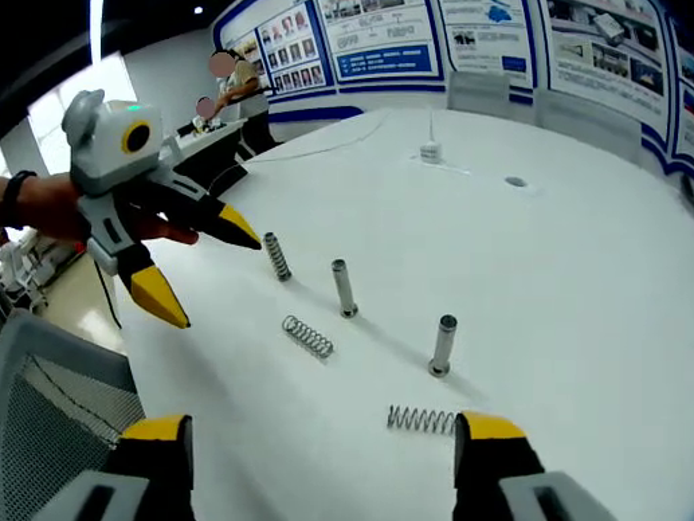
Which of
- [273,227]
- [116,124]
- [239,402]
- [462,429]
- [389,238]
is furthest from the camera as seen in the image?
[273,227]

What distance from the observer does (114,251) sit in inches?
5.41

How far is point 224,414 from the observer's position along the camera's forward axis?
0.19 metres

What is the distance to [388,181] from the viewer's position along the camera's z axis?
0.47 metres

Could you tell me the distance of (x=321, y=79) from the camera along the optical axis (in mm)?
2644

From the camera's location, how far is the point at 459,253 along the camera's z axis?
300 millimetres

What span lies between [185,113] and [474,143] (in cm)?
448.9

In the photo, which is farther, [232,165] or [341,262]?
[232,165]

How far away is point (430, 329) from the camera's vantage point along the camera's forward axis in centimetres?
23.0

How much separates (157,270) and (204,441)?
0.461ft

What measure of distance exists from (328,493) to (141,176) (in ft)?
0.92

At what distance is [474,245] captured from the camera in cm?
30.7

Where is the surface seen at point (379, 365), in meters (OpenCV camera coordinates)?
(0.026, 0.082, 0.211)

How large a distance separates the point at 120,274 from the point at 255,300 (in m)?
0.17

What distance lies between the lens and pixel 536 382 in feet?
0.56

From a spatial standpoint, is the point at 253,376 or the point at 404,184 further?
the point at 404,184

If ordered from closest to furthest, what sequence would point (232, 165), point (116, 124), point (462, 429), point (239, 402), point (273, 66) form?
point (462, 429)
point (116, 124)
point (239, 402)
point (232, 165)
point (273, 66)

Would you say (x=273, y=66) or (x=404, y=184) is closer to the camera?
(x=404, y=184)

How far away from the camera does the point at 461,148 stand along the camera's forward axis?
0.57 meters

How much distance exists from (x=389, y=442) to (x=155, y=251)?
51.0cm

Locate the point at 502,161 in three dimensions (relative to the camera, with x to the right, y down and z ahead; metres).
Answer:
(0.321, -0.207, 0.495)

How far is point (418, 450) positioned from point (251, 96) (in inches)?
96.50

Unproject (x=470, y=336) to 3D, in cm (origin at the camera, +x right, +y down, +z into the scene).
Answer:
(10.5, 6.1, 21.6)
